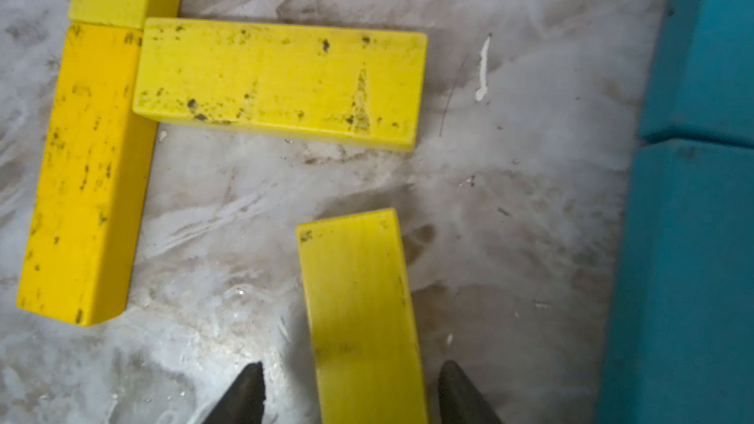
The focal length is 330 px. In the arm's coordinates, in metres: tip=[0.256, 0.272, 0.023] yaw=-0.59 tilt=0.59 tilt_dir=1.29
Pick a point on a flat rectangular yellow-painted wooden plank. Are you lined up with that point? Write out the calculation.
Flat rectangular yellow-painted wooden plank: at (362, 333)
Where the gripper would land: (354, 381)
Gap right in the image ~ 0.003 m
Gap up in the image ~ 0.015 m
Image right, in the arm's axes = (cos(yaw), sin(yaw)) = (cos(-0.59), sin(-0.59)) = (0.831, -0.556)
Image up, in the arm's axes = (-sin(yaw), cos(yaw)) = (0.556, 0.831)
Move = gap right * image right + gap up * image up = 0.003 * (0.831, -0.556) + 0.015 * (0.556, 0.831) = (0.011, 0.011) m
New position = tip + move = (0.256, 0.272) + (0.011, 0.011) = (0.267, 0.283) m
Distance to move = sqrt(0.011**2 + 0.011**2) = 0.016 m
Lined up (within 0.02 m)? 0.016 < 0.02, so yes
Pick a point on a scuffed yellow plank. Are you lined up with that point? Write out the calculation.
Scuffed yellow plank: at (281, 80)
Where the gripper would land: (354, 381)
Gap right in the image ~ -0.022 m
Gap up in the image ~ 0.081 m
Image right, in the arm's axes = (cos(yaw), sin(yaw)) = (cos(-0.59), sin(-0.59)) = (0.831, -0.556)
Image up, in the arm's axes = (-sin(yaw), cos(yaw)) = (0.556, 0.831)
Move = gap right * image right + gap up * image up = -0.022 * (0.831, -0.556) + 0.081 * (0.556, 0.831) = (0.027, 0.080) m
New position = tip + move = (0.256, 0.272) + (0.027, 0.080) = (0.283, 0.352) m
Distance to move = sqrt(0.027**2 + 0.080**2) = 0.084 m
Lined up (within 0.02 m)? 0.084 >= 0.02, so no
